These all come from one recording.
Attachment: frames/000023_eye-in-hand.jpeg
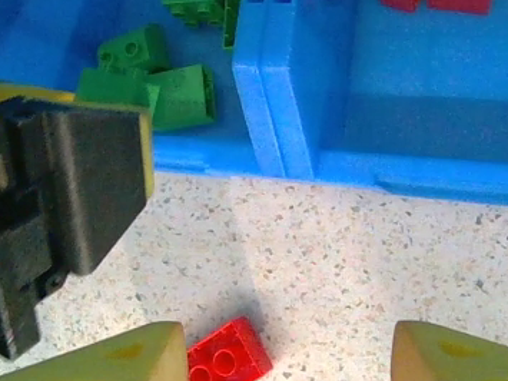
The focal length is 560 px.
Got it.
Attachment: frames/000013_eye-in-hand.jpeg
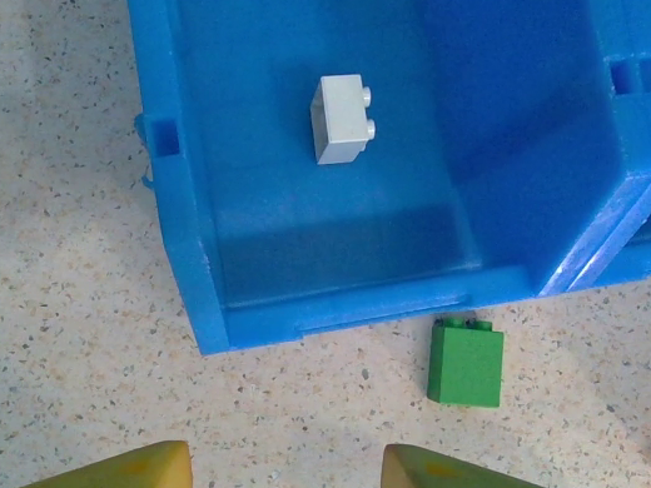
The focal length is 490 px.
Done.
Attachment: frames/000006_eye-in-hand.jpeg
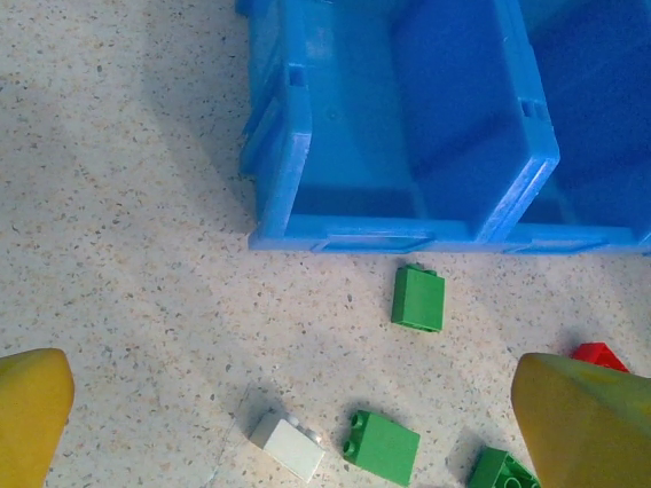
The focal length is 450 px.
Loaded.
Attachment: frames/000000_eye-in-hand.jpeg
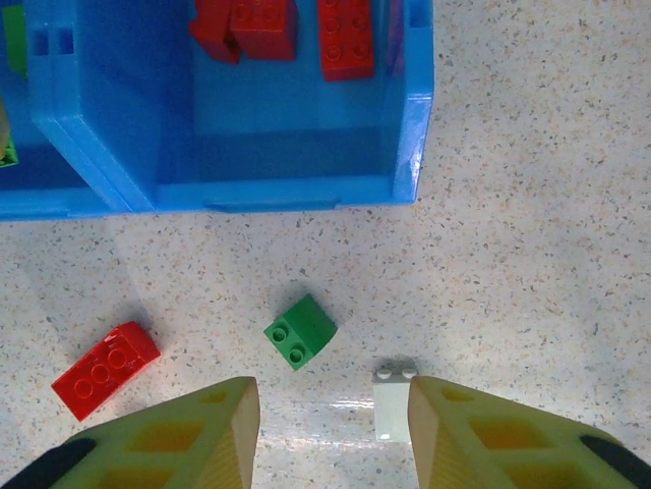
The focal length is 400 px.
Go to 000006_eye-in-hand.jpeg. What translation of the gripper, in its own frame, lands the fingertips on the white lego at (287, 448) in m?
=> 0.001m to the left, then 0.149m down, then 0.087m forward
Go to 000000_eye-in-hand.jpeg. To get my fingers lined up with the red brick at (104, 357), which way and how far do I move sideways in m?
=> 0.148m to the left
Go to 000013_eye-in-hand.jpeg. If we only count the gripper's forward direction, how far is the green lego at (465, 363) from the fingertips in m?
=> About 0.133m
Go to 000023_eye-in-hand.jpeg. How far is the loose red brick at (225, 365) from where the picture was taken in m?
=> About 0.284m
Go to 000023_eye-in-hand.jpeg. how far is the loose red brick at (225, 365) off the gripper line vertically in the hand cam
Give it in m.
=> 0.155m down
